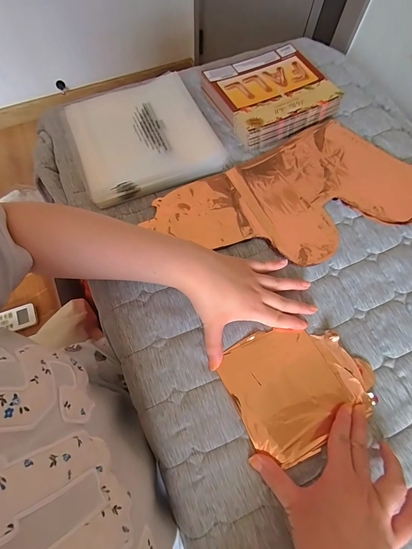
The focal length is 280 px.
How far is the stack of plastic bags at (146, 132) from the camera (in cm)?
46.8
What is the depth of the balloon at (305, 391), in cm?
33.9
